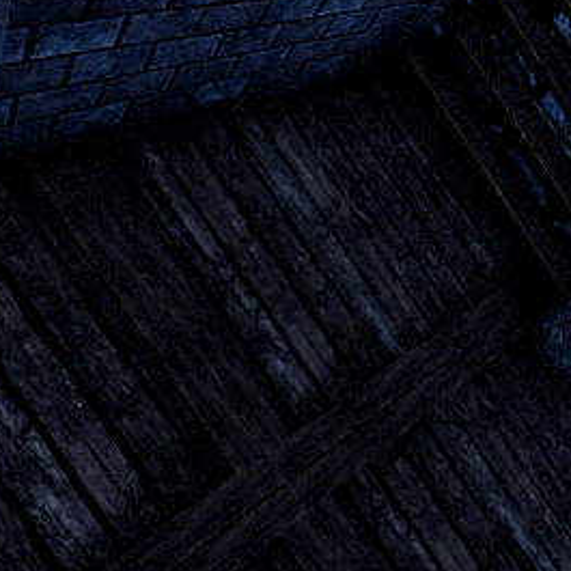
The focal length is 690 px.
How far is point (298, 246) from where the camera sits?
12.6 ft

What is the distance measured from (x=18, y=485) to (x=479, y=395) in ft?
8.16

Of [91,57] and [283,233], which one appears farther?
[283,233]

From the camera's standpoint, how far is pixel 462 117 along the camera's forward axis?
4.56 meters

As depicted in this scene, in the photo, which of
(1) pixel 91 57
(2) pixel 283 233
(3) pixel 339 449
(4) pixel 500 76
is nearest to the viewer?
(1) pixel 91 57

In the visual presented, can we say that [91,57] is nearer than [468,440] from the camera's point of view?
Yes

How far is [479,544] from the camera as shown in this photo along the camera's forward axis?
3.49 m

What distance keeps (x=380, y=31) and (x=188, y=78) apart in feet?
4.53

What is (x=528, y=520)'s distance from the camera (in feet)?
12.2

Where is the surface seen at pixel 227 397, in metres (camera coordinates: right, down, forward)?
(-0.25, 0.53, 3.23)

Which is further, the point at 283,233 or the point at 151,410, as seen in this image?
the point at 283,233

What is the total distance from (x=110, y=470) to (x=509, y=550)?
2175mm

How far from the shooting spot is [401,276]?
161 inches

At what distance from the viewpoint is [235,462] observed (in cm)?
309

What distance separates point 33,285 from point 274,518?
143cm

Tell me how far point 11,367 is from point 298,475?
129 centimetres

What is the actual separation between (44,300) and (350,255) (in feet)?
5.43

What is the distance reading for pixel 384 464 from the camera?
3456mm

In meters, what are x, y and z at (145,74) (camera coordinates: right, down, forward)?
(-0.58, -0.90, 3.33)

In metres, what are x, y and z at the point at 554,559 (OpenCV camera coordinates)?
(1.57, 1.60, 3.67)

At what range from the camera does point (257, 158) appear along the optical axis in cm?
400

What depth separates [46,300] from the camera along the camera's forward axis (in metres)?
3.11

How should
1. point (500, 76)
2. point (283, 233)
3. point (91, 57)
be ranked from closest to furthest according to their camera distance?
1. point (91, 57)
2. point (283, 233)
3. point (500, 76)
